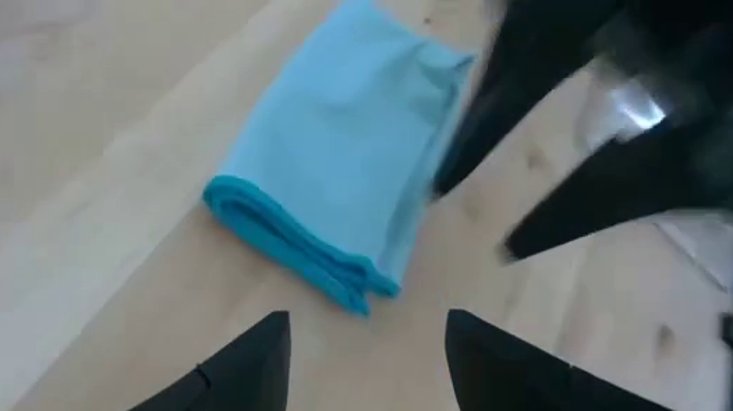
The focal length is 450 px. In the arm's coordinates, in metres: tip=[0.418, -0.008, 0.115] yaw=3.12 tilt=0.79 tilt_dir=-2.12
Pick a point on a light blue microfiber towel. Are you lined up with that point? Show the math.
Light blue microfiber towel: at (318, 190)
Going straight down, the gripper lands at: (238, 364)
Offset right in the image ≈ 0.034 m
Offset up in the image ≈ 0.090 m
Image right, in the arm's axes = (cos(yaw), sin(yaw)) = (cos(3.12), sin(3.12)) = (-1.000, 0.022)
Image up, in the arm's axes = (-sin(yaw), cos(yaw)) = (-0.022, -1.000)
Move = offset right × image right + offset up × image up = 0.034 × (-1.000, 0.022) + 0.090 × (-0.022, -1.000) = (-0.036, -0.089) m
Goal = tip + move = (0.418, -0.008) + (-0.036, -0.089) = (0.382, -0.097) m
Length of the move = √((-0.036)² + (-0.089)²) = 0.096 m
Lined up (within 0.02 m)? 0.096 ≥ 0.02, so no
